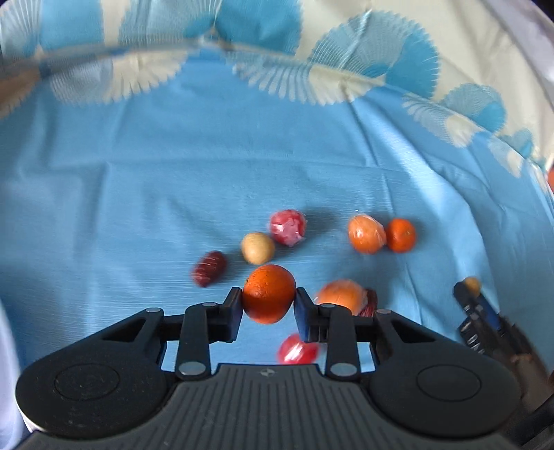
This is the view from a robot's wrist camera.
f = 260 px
Along the viewing direction, how far away is the wrapped orange at pixel (366, 234)? Answer: 23.3 centimetres
Does the tan fruit at pixel (258, 248) sit beyond the 8.8 centimetres mark from the camera? Reply YES or NO. Answer: YES
Could you check which is nearer to the camera, pixel (307, 160) or pixel (226, 238)? Answer: Pixel (226, 238)
The bare orange at pixel (401, 234) is further than the dark red ribbed fruit at pixel (210, 268) by how much? Answer: 4.5 centimetres
Let me check the distance from the tan fruit at pixel (258, 248) to pixel (226, 238). Answer: 3.3 centimetres
Please report the distance between the lens and the blue cloth at pixel (139, 194). Answer: 22.2 centimetres
Please identify which of pixel (54, 248) and pixel (204, 17) is nearest the camera. Answer: Pixel (54, 248)
Need the farther of pixel (191, 281) and pixel (363, 36) from the camera. Answer: Pixel (363, 36)
